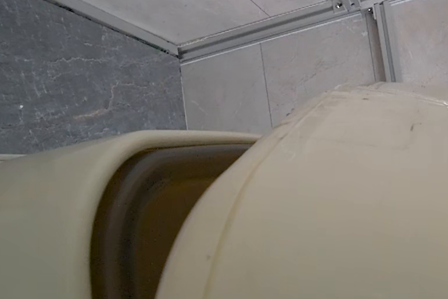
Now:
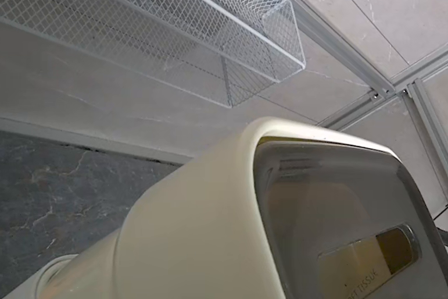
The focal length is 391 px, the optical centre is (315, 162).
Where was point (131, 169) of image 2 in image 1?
[34, 11]
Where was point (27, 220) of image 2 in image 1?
out of view
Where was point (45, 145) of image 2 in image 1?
out of view
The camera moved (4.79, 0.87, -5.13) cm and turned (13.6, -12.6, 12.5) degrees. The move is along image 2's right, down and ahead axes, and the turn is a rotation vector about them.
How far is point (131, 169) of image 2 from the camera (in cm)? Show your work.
Match in image 1: (34, 11)
Lens distortion: small, but non-square pixels can throw off triangulation
Depth by eye ≈ 72.4 cm
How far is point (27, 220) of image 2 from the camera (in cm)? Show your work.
Match in image 1: out of view, so can't triangulate
Depth by eye ≈ 54.1 cm
